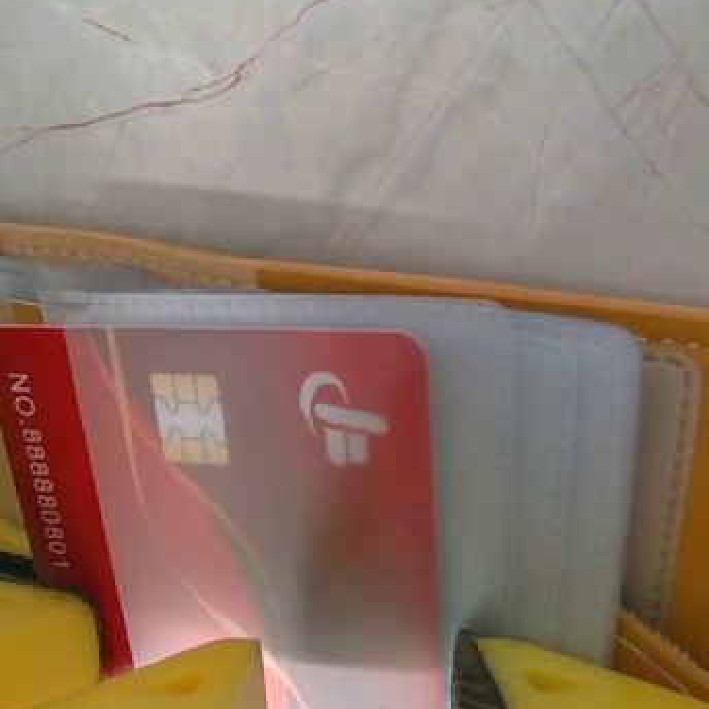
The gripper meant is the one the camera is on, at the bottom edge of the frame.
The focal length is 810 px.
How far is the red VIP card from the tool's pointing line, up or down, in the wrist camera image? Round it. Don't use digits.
two centimetres up
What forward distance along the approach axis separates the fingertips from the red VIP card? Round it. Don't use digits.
one centimetre
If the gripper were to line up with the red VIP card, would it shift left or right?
left
